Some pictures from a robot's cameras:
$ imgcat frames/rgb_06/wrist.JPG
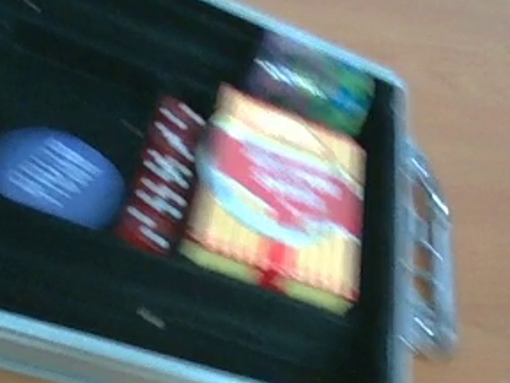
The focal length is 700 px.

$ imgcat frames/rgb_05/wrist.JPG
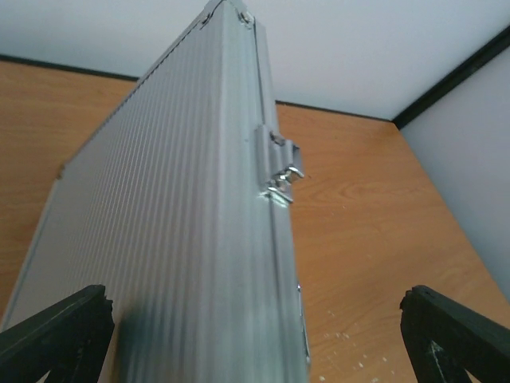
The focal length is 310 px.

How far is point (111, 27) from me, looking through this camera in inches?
14.4 in
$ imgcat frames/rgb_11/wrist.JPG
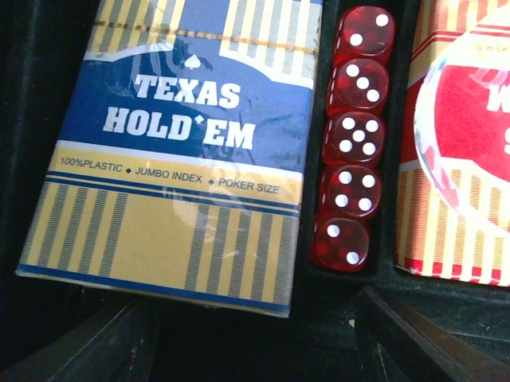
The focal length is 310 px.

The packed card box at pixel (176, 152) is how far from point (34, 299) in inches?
2.4 in
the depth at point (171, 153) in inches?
3.2 in
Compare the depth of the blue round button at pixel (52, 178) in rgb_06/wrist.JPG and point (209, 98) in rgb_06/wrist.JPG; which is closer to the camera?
the blue round button at pixel (52, 178) in rgb_06/wrist.JPG
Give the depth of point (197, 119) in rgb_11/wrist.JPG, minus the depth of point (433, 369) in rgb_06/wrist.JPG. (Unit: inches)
-8.5 in
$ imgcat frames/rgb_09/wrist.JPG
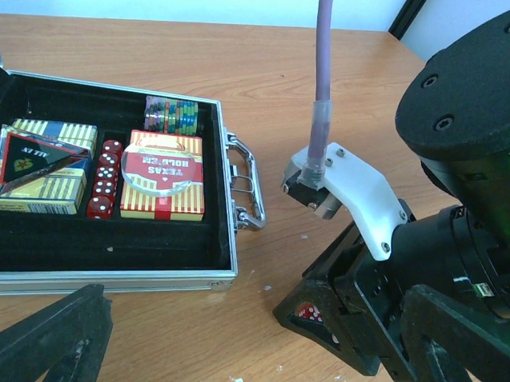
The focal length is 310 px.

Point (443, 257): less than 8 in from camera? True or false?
true
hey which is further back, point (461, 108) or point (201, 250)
point (201, 250)
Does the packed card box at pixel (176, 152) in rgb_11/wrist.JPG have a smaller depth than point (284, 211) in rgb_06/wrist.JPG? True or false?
true
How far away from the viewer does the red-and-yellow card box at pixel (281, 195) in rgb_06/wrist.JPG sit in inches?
11.2 in
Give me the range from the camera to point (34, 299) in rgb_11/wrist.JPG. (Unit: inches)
3.5 in
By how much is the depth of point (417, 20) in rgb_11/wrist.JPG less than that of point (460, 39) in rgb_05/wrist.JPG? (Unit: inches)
20.3 in
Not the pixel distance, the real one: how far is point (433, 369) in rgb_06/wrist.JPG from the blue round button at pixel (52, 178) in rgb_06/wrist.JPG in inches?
7.1 in
